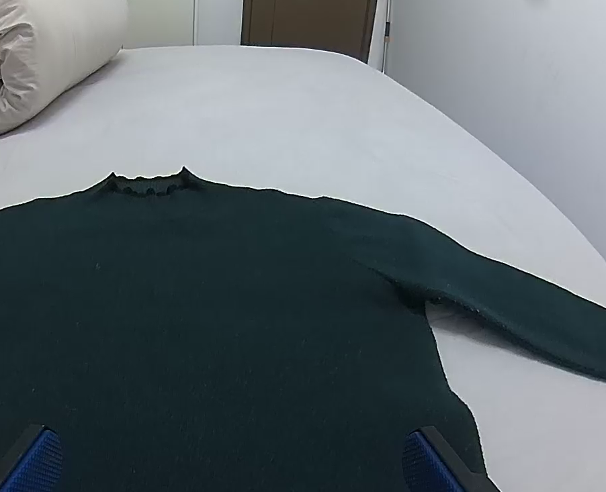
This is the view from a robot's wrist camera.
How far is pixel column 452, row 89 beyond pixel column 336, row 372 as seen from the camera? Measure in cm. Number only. 178.0
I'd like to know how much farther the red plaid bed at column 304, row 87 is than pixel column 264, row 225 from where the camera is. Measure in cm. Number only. Not in frame
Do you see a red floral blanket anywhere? No
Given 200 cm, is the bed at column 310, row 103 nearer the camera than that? Yes
